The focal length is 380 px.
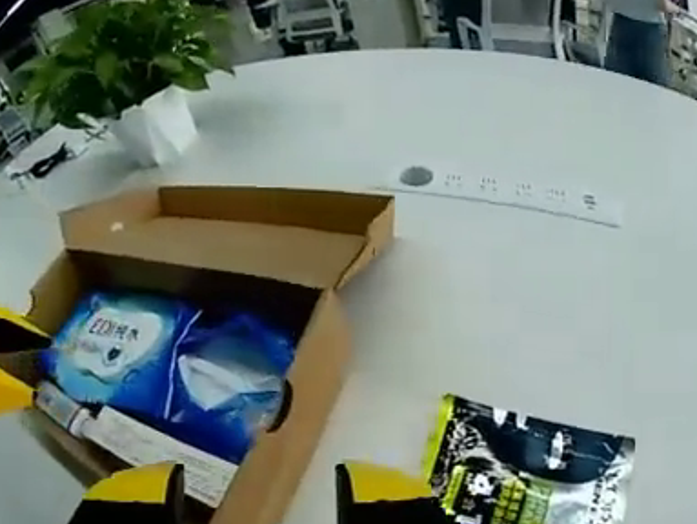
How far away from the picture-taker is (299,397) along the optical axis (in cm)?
19.7

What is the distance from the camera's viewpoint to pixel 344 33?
9.165ft

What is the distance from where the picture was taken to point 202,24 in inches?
20.18

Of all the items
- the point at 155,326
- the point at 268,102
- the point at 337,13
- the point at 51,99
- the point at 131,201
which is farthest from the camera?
the point at 337,13

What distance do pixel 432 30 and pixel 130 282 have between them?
3.238 meters

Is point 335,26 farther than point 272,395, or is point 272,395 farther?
point 335,26

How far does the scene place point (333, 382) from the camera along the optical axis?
0.252 metres

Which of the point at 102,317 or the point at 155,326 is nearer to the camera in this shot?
the point at 155,326

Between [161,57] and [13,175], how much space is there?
72.0cm

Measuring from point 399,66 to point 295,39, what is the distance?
267.2 centimetres

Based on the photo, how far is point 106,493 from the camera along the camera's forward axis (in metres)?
0.066

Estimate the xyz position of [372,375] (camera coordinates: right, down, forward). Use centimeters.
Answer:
(2.0, 8.4, 27.8)

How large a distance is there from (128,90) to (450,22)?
2.264 meters

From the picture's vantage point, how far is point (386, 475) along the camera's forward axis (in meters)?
0.093

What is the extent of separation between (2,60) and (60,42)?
21.339ft

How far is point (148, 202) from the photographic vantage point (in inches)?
16.76

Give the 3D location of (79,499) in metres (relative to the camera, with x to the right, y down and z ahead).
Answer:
(-0.214, 0.200, 0.214)

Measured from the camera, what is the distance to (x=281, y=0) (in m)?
2.690

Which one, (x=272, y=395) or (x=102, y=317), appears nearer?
(x=272, y=395)

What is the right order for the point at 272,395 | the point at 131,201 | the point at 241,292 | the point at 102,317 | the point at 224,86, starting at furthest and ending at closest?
1. the point at 224,86
2. the point at 131,201
3. the point at 102,317
4. the point at 241,292
5. the point at 272,395

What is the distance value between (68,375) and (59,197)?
585mm

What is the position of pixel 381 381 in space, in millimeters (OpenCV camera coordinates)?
(26, 87, 274)

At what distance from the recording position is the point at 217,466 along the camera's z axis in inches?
6.96
